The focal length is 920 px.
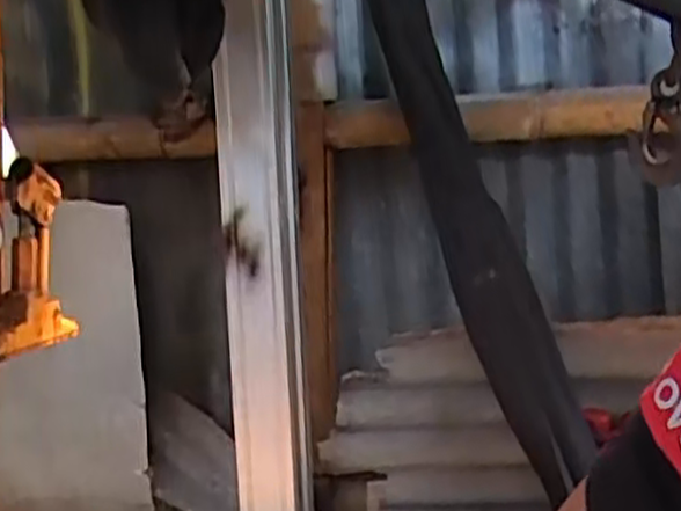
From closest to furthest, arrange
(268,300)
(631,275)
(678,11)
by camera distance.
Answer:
(678,11) → (268,300) → (631,275)

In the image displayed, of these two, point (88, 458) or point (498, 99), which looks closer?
point (498, 99)

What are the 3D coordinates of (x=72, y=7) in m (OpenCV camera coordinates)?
(-0.401, -0.371, 1.402)

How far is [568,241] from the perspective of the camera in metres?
1.495

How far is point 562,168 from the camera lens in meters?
1.481

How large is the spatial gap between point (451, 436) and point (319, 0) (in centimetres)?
70.1

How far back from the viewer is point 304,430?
139.7 cm

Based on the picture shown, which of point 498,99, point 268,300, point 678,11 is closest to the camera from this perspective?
point 678,11

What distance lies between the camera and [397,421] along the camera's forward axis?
1.443 meters

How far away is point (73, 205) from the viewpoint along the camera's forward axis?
144.6 centimetres

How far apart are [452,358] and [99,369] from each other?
62.1 cm

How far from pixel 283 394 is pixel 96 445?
50.9 cm

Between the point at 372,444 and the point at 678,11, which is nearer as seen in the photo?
the point at 678,11

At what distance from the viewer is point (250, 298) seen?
1.203 m

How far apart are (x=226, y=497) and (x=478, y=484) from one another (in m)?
0.428

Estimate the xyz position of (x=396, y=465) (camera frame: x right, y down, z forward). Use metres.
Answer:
(0.093, 0.345, 1.512)

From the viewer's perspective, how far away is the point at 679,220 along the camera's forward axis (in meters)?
1.429

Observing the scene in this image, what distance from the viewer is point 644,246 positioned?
1516mm

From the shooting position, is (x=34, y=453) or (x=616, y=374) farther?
(x=34, y=453)

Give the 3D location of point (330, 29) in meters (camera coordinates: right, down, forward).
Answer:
(-0.015, -0.356, 1.452)

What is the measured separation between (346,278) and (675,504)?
1.280 meters

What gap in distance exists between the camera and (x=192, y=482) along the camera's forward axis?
5.252 ft

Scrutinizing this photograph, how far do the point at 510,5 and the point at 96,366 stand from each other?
917mm
